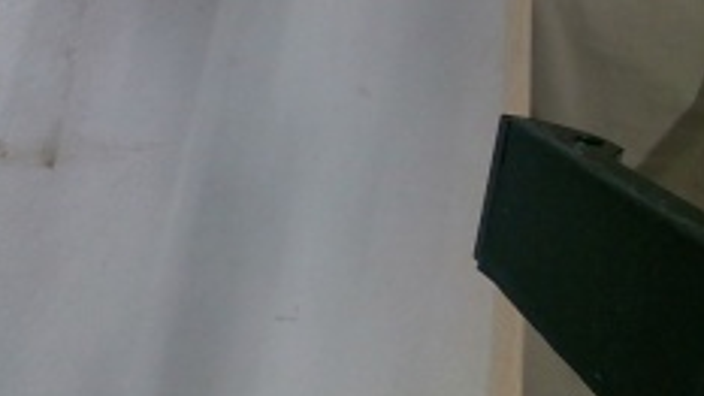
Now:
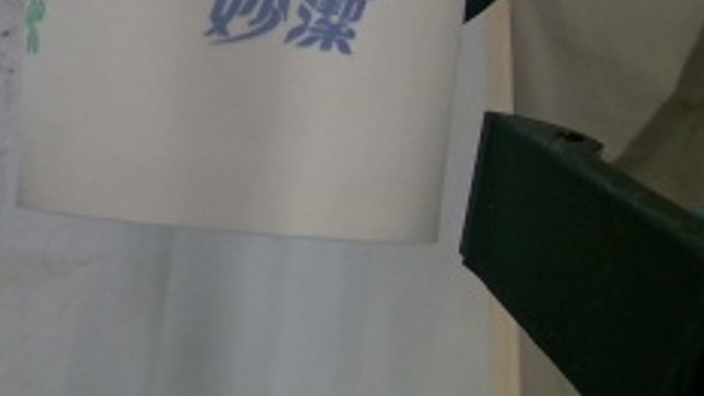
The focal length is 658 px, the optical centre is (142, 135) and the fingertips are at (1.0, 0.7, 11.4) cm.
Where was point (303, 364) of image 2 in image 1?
[323, 254]
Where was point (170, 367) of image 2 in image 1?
[204, 245]
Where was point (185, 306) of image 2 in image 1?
[222, 194]
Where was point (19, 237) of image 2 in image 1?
[82, 122]
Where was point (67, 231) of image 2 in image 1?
[124, 121]
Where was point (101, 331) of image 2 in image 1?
[146, 208]
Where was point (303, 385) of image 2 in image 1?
[322, 273]
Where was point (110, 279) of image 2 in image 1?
[158, 165]
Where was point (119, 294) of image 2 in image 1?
[165, 179]
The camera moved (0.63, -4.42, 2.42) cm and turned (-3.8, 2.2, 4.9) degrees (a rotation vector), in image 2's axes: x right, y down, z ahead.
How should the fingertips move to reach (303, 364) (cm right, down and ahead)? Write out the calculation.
In image 1: (323, 254)
Lens distortion: small
Without the rotation = (323, 254) rotated by (3.8, -2.2, -4.9) degrees = (302, 194)
Parallax in y = 194 - 364 = -170 px
Pixels from centre = 194 - 135 = 59 px
Depth = (focal length * move down - pixels from centre * move ahead) / parallax = (658 * (-4.42) - 59 * 2.42) / (-170) = (-2908.36 - 142.78) / (-170) = -3051.14 / (-170) = 17.9 cm
Right of the camera = (x - centre x) * depth / focal length = (303 - 142) * 17.9 / 658 = 4.4 cm
Down from the camera = (y - centre y) * depth / focal length = (364 - 135) * 17.9 / 658 = 6.2 cm
From the fingertips = (right, down, depth) - fingertips = (4.4, 6.2, 17.9) - (1.0, 0.7, 11.4) = (3.4, 5.5, 6.5) cm
Between the fingers? no
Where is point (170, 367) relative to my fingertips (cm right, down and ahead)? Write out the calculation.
In image 1: (204, 245)
Lens distortion: small
Without the rotation = (204, 245) rotated by (3.8, -2.2, -4.9) degrees = (185, 196)
Parallax in y = 196 - 367 = -171 px
Pixels from centre = 196 - 135 = 61 px
Depth = (focal length * move down - pixels from centre * move ahead) / parallax = (658 * (-4.42) - 61 * 2.42) / (-171) = (-2908.36 - 147.62) / (-171) = -3055.98 / (-171) = 17.9 cm
Right of the camera = (x - centre x) * depth / focal length = (170 - 142) * 17.9 / 658 = 0.8 cm
Down from the camera = (y - centre y) * depth / focal length = (367 - 135) * 17.9 / 658 = 6.3 cm
From the fingertips = (right, down, depth) - fingertips = (0.8, 6.3, 17.9) - (1.0, 0.7, 11.4) = (-0.2, 5.6, 6.5) cm
Between the fingers? no
